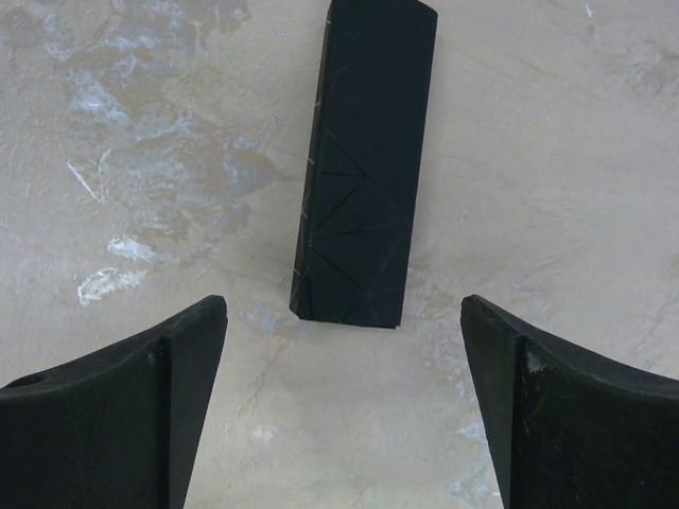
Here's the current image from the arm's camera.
[request] Which is further off, the surface at (593, 315) or the surface at (259, 484)?
[reply] surface at (593, 315)
[request] How far from the surface at (280, 241) is the surface at (614, 217)? Report lengths in metres. No need to be exact. Just the number.
[reply] 0.23
[request] the depth at the surface at (225, 456)? Report lengths in metres. No need to be exact. Just the number.
[reply] 0.22
[request] distance from camera to the surface at (280, 241)? Report lengths in metres. No need to be exact. Just the number.
[reply] 0.23
[request] Tell me the distance from the camera to the surface at (364, 444). Report lengths in metres. No need to be exact. Just the number.
[reply] 0.24
